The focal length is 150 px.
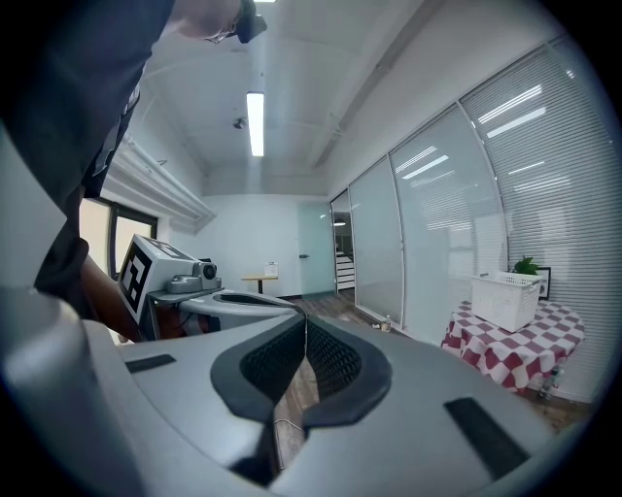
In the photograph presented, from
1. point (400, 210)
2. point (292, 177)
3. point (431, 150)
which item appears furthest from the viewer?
point (292, 177)

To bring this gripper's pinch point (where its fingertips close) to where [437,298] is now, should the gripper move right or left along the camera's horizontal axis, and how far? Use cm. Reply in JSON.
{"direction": "right", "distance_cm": 133.3}

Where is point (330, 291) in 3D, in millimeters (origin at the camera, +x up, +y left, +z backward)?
(-1200, -563, -3572)

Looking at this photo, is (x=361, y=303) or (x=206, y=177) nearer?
(x=361, y=303)

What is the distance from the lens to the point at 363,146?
2.180 meters

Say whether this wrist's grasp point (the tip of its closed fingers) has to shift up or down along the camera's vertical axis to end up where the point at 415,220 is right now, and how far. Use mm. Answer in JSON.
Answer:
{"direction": "up", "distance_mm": 321}

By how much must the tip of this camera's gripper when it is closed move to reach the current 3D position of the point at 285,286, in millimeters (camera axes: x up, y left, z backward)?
(-944, 537, -3216)

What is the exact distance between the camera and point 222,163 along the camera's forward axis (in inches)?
120.69

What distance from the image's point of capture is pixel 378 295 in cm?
209.3

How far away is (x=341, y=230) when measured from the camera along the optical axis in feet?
12.186

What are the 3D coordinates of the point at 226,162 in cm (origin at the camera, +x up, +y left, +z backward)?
(201.2, 200.7, -306.9)

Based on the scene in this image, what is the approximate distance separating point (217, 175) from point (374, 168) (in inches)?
138.96

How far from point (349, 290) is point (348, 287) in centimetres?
11.8

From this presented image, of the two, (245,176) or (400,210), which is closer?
(400,210)

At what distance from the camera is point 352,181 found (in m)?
2.626

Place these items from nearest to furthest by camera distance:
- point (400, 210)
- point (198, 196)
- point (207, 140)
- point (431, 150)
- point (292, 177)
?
1. point (431, 150)
2. point (400, 210)
3. point (207, 140)
4. point (198, 196)
5. point (292, 177)

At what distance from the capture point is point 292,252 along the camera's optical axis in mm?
3418

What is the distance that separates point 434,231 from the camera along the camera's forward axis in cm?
122.0

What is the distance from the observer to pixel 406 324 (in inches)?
60.08

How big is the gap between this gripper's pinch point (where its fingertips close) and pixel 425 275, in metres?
1.798

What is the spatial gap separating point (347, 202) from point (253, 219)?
2.208m

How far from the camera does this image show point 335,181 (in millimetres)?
3296

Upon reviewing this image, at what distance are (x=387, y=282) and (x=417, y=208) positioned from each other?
3.596 feet

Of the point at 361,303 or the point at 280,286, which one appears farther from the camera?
the point at 280,286

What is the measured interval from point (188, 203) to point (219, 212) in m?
0.998

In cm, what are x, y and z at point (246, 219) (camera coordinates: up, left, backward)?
(56.6, 144.2, -323.3)

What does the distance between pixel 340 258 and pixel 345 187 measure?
5.720 ft
